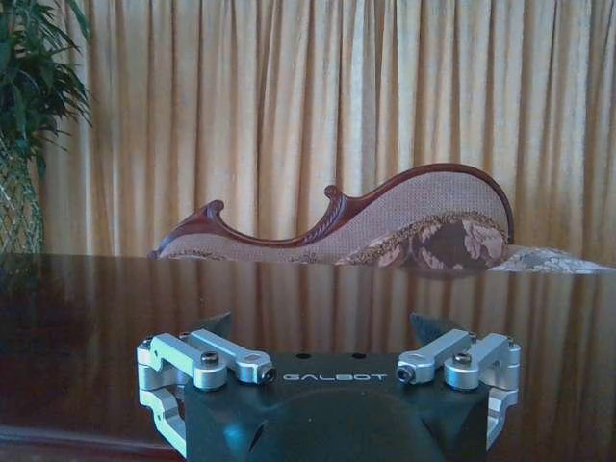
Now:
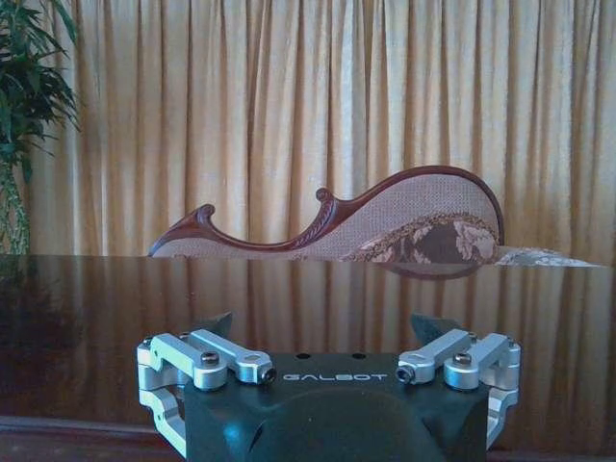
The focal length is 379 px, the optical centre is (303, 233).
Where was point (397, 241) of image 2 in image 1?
[406, 239]
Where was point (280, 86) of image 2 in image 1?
[290, 81]
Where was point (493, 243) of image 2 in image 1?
[502, 242]
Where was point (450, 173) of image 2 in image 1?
[460, 171]
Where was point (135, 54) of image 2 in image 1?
[146, 49]
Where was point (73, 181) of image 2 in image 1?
[85, 175]
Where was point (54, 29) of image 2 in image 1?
[67, 25]
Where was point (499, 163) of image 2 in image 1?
[510, 160]
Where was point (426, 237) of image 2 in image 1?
[435, 235]
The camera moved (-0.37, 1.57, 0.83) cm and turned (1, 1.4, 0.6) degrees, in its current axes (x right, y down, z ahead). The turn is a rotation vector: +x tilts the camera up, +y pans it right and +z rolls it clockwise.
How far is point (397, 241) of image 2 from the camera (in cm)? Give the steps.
In image 1: (406, 239)
Lens distortion: small
Corrected for the turn = (406, 239) rotated by (-1, -1.4, -0.6) degrees = (396, 245)
Disparity in y = 245 − 241 = 4 px, too small to triangulate
Depth by eye ≈ 147.9 cm
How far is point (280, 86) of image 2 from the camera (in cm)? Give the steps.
In image 1: (290, 81)
Lens distortion: small
Corrected for the turn = (290, 81) rotated by (-1, -1.4, -0.6) degrees = (279, 89)
Disparity in y = 89 − 86 = 3 px, too small to triangulate
Depth by eye ≈ 227.5 cm
